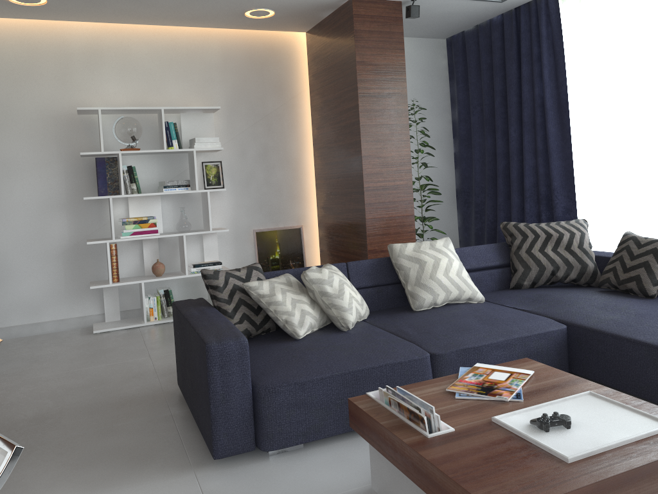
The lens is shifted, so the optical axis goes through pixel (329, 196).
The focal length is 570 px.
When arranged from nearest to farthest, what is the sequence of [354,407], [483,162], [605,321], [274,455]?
[354,407] < [274,455] < [605,321] < [483,162]

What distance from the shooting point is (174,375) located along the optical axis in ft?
11.2

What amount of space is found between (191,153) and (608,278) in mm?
3376

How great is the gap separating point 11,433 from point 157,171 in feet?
8.85

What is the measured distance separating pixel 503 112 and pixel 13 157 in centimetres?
431

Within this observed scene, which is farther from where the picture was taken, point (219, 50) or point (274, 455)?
point (219, 50)

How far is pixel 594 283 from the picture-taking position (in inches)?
145

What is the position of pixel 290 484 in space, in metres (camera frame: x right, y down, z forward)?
(-0.14, 1.06, 2.09)

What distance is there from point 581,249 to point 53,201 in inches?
161

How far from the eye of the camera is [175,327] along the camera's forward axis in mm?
3055

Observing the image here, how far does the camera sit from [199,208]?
17.0 feet

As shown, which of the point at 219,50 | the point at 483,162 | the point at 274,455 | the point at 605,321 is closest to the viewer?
the point at 274,455

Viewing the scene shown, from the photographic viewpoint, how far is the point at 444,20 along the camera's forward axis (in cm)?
537

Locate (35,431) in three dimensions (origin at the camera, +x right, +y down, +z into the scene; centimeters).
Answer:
(-140, 112, 271)

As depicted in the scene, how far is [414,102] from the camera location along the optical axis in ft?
19.5

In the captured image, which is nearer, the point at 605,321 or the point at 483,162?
the point at 605,321

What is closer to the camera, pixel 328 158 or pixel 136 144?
pixel 136 144

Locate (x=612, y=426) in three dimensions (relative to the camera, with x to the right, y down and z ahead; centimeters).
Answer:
(82, 66, 164)

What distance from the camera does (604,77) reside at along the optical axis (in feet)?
14.4

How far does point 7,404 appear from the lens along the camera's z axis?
3105 millimetres

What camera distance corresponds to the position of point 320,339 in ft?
9.23

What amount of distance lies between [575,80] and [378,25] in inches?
65.7

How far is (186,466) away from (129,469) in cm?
23
